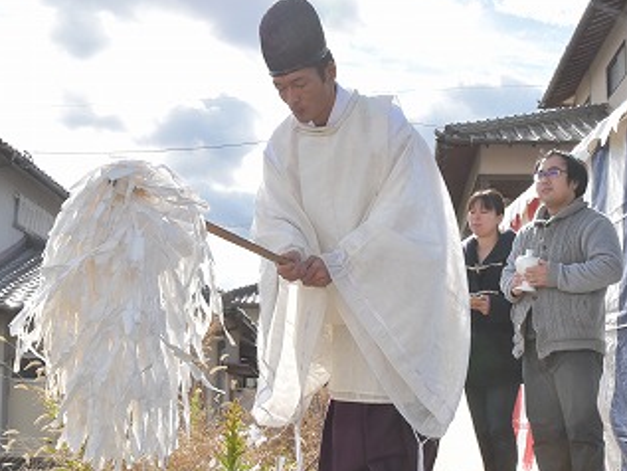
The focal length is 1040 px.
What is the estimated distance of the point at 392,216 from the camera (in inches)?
136

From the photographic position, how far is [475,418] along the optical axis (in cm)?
509

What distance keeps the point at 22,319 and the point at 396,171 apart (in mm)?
1291

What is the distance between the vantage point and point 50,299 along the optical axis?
312cm

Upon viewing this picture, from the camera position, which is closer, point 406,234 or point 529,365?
point 406,234

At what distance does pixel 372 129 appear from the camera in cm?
361

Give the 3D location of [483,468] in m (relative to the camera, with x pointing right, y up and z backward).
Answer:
(0.86, -1.18, -5.20)

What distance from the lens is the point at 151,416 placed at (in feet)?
9.92

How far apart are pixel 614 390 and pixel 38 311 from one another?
10.9ft

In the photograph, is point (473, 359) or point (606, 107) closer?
point (473, 359)

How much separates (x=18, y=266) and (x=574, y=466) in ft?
54.3

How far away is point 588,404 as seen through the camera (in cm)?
423

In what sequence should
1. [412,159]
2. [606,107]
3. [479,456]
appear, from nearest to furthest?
[412,159] → [479,456] → [606,107]

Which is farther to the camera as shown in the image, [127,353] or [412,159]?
[412,159]

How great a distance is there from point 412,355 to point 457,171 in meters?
14.2

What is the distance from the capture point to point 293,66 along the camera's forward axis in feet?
11.4

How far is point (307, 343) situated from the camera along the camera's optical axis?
356 centimetres

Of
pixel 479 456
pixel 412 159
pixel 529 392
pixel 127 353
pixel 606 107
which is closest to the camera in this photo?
pixel 127 353

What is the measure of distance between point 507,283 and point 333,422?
56.9 inches

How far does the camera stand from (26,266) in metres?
19.4

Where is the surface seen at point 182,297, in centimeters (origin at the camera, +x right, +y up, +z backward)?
(-39, -19, -320)

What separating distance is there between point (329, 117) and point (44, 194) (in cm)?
1929

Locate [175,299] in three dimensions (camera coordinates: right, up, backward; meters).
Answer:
(-0.41, -0.19, -3.19)
